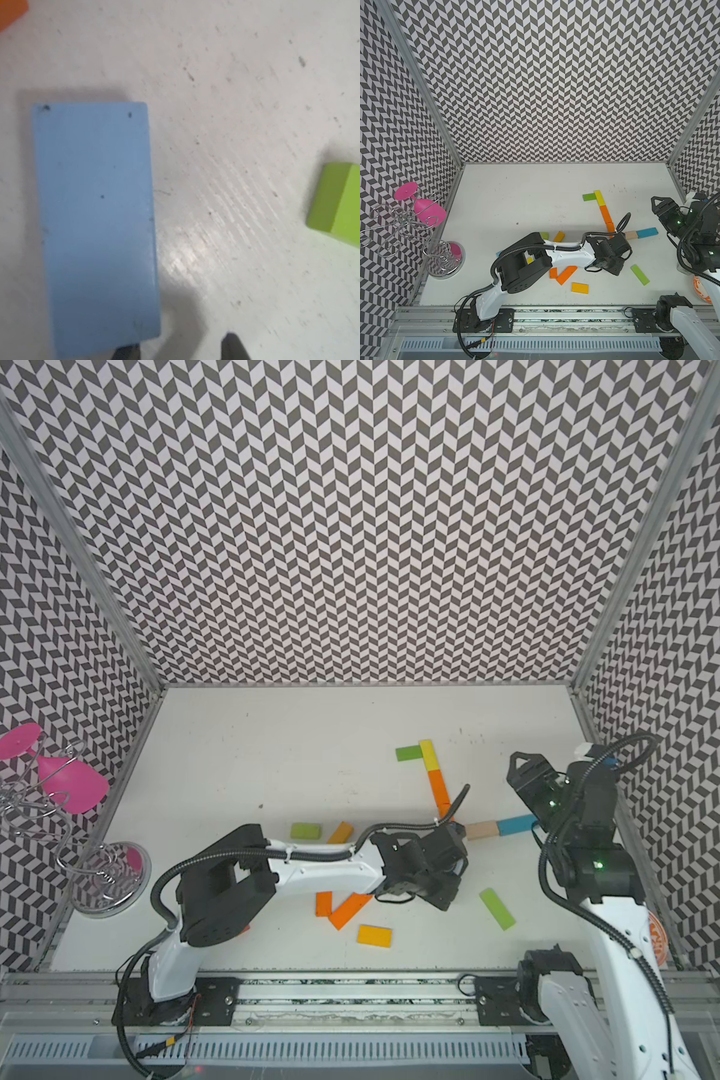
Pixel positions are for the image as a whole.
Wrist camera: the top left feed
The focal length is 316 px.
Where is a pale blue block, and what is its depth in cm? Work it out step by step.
Location: (97, 227)
Endpoints: (88, 102), (107, 350)
Size in pixels = sqrt((107 - 88)^2 + (350 - 102)^2) = 249 px
Physical size ≈ 6.0 cm
Depth = focal length * physical size / size in pixels = 316 * 6.0 / 249 = 7.6 cm
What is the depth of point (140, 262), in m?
0.08
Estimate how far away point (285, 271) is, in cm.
11.1
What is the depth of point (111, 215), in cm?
8.1
